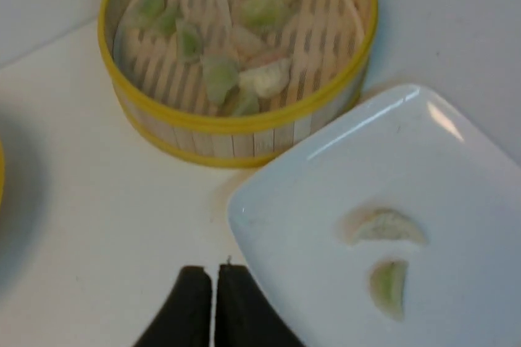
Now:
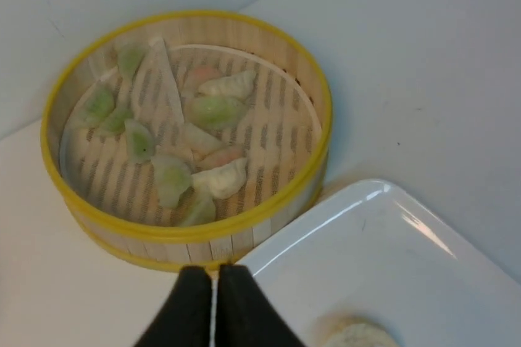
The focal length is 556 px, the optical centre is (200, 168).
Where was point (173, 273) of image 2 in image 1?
[216, 165]
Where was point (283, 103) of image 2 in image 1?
[328, 8]
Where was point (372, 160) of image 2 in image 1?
[413, 68]
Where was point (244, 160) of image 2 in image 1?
[288, 62]
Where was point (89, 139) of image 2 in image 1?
[140, 39]
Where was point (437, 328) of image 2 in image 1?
[461, 222]
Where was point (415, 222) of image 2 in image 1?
[449, 126]
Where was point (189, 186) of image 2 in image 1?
[235, 84]
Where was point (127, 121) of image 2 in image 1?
[177, 20]
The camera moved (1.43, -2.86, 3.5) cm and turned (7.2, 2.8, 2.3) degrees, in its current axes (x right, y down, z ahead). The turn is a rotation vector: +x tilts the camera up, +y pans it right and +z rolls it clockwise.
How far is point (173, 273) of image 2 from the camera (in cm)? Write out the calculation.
Match in image 1: (216, 165)
Lens distortion: small
Corrected for the turn = (216, 165) rotated by (-7.2, -2.8, -2.3) degrees = (190, 235)
Disparity in y = 235 - 273 = -38 px
Pixels from centre = 235 - 168 = 67 px
Depth = (focal length * move down - pixels from centre * move ahead) / disparity = (556 * (-2.86) - 67 * 3.5) / (-38) = (-1590.16 - 234.5) / (-38) = -1824.66 / (-38) = 48.0 cm
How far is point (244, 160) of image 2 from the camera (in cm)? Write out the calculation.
Match in image 1: (288, 62)
Lens distortion: small
Corrected for the turn = (288, 62) rotated by (-7.2, -2.8, -2.3) degrees = (256, 131)
Disparity in y = 131 - 160 = -29 px
Pixels from centre = 131 - 168 = -37 px
Depth = (focal length * move down - pixels from centre * move ahead) / disparity = (556 * (-2.86) - (-37) * 3.5) / (-29) = (-1590.16 - (-129.5)) / (-29) = -1460.66 / (-29) = 50.4 cm
